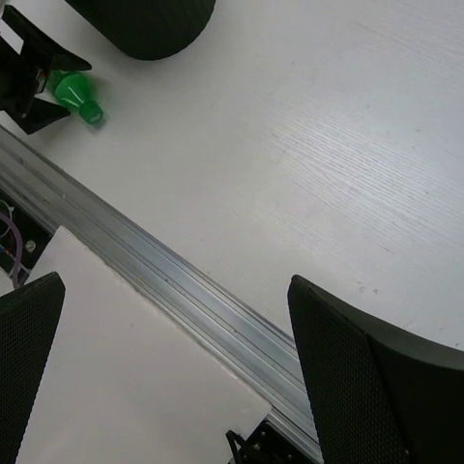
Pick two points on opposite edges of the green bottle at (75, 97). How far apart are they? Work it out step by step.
Actual span ~ 5.6 cm
Opposite edges: (68, 109), (88, 78)
Apparent span = sqrt((88 - 68)**2 + (109 - 78)**2) = 37 px
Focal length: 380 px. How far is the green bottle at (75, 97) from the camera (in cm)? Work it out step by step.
Distance from the camera = focal length * actual span / apparent span = 380 * 5.6 / 37 = 57.5 cm
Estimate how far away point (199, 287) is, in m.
0.527
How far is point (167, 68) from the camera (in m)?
0.567
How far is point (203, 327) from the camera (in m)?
0.521
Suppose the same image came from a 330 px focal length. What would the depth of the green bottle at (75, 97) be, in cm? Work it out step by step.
Distance from the camera = focal length * actual span / apparent span = 330 * 5.6 / 37 = 49.9 cm
